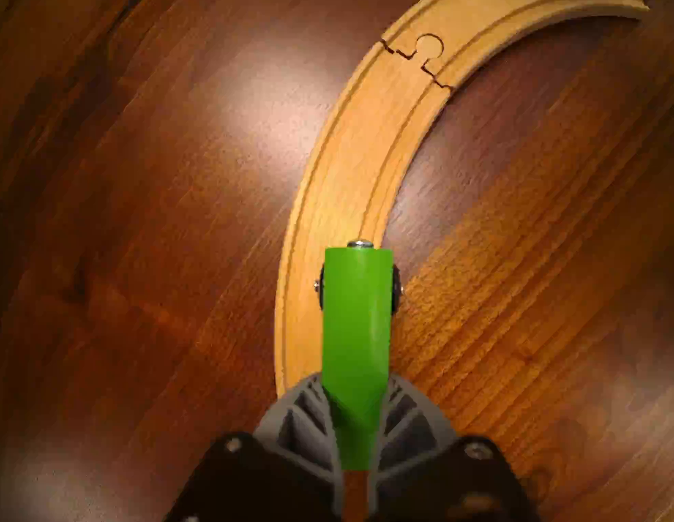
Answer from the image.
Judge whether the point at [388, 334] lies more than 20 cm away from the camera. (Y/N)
N
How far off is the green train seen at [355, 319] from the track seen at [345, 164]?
6.6 cm
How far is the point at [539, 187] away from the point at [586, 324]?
6.8 cm
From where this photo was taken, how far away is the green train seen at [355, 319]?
11.2 cm
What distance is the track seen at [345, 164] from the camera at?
13.9 cm
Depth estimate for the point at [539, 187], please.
14.3 cm
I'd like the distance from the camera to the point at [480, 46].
13.8 cm
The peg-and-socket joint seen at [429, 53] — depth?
13.8 cm
